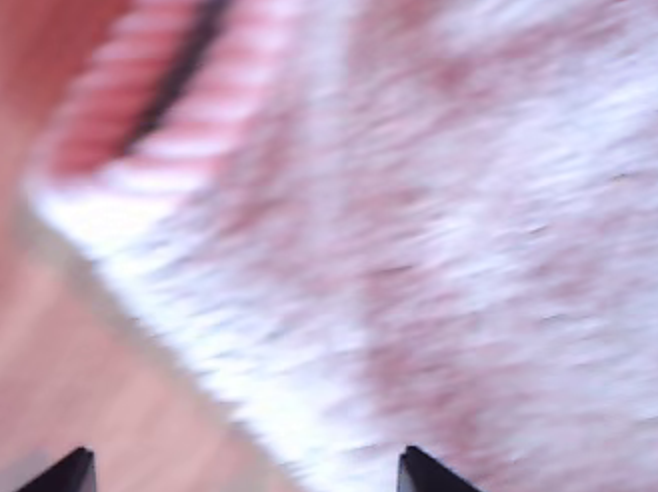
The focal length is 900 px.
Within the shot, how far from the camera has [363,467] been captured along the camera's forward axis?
0.601 ft

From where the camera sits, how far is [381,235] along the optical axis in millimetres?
179

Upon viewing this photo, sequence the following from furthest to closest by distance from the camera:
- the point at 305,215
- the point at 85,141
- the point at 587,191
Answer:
1. the point at 587,191
2. the point at 305,215
3. the point at 85,141

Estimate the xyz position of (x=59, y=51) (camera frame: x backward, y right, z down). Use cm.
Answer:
(-14.2, -4.3, -3.1)

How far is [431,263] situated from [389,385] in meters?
0.026

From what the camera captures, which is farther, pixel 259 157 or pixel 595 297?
pixel 595 297

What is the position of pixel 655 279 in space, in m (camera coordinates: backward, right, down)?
(-0.228, 0.078, 0.008)

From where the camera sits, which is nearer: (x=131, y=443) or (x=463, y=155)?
(x=131, y=443)

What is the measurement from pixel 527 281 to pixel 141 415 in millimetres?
90

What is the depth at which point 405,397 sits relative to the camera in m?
0.187

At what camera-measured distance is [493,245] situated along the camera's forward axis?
0.192 meters

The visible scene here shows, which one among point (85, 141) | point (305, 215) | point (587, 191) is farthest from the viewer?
point (587, 191)

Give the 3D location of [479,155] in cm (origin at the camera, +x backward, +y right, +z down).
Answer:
(-18.9, 3.0, -1.8)

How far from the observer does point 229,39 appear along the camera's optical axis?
153 mm

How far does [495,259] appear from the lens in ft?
0.634

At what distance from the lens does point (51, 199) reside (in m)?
0.140

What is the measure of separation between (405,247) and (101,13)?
0.242ft

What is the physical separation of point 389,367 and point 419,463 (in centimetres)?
5.9

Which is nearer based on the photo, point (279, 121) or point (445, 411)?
point (279, 121)

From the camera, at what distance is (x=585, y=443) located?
0.723 ft

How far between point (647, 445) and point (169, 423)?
13.3cm

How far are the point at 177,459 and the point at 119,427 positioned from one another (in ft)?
0.044

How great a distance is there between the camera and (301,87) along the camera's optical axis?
0.543 feet
